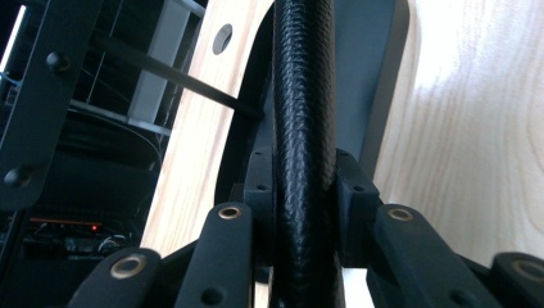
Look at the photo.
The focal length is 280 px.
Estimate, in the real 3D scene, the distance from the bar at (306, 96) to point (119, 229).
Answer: 74.6 inches
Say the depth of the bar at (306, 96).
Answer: 3.6 inches
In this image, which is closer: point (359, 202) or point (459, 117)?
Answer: point (359, 202)
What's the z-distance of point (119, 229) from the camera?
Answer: 65.9 inches
